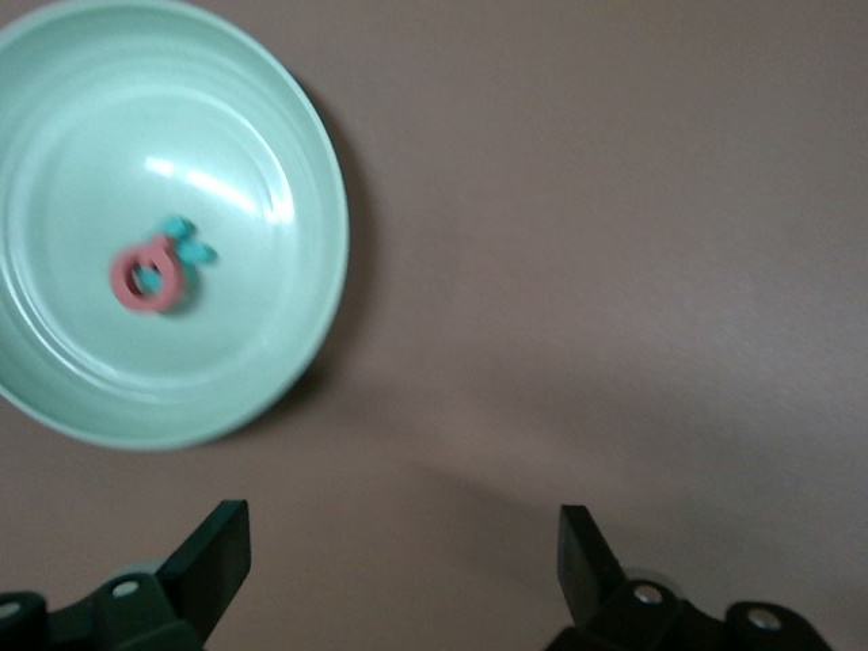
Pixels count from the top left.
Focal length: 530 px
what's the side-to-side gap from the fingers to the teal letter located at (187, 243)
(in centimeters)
Left 11 centimetres
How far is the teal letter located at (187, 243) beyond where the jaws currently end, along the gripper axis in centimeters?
Approximately 10 centimetres
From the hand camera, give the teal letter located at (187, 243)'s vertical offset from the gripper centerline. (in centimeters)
Up 10 centimetres
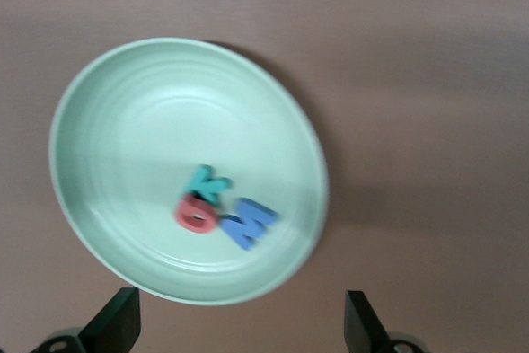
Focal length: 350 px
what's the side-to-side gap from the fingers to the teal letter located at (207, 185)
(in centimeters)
Left 3 centimetres
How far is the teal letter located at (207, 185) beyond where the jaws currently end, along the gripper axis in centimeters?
Approximately 10 centimetres
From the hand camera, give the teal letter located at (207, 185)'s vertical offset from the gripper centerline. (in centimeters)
Up 5 centimetres
